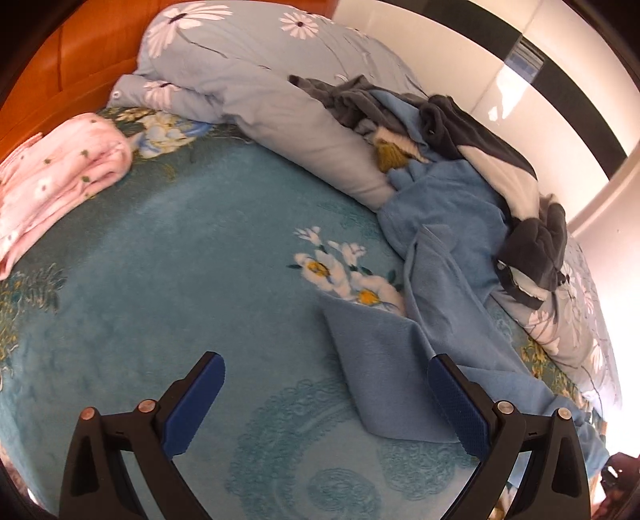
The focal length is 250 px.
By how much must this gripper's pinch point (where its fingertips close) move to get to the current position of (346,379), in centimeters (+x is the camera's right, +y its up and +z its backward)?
(2.0, -5.4, -6.9)

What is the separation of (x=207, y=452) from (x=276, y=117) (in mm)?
391

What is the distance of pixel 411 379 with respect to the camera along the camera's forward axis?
19.3 cm

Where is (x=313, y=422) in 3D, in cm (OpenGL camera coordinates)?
(-0.8, -11.9, -17.7)

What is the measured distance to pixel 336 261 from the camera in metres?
0.269

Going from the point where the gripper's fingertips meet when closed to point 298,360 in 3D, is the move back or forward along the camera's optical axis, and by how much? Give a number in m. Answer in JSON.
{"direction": "forward", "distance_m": 0.072}

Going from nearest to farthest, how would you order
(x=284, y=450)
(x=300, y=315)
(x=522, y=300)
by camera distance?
1. (x=284, y=450)
2. (x=300, y=315)
3. (x=522, y=300)

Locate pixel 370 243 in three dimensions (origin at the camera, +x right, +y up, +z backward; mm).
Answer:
(57, 42, -298)

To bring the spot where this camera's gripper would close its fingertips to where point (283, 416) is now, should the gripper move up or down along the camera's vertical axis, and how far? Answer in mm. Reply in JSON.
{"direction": "down", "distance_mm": 77}

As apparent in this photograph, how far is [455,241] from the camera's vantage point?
27.8cm

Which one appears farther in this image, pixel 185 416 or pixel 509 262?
pixel 509 262

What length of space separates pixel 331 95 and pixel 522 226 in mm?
387

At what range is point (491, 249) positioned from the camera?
270mm

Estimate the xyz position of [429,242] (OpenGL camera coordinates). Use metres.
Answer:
(0.129, 0.043, -0.279)

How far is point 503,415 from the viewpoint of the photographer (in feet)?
0.179

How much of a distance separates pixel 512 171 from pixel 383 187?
207 mm

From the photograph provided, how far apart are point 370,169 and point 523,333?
37.1cm

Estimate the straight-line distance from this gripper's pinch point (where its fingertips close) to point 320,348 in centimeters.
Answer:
8.8

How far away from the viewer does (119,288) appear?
0.573 feet

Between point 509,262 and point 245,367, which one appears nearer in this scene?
point 245,367

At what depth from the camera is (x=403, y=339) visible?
199mm

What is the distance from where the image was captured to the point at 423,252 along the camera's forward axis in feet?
0.898

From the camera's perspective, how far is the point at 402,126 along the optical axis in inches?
11.88

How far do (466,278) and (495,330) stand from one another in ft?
0.335

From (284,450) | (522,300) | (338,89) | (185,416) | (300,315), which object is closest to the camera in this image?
(185,416)

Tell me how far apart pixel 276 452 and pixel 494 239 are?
343mm
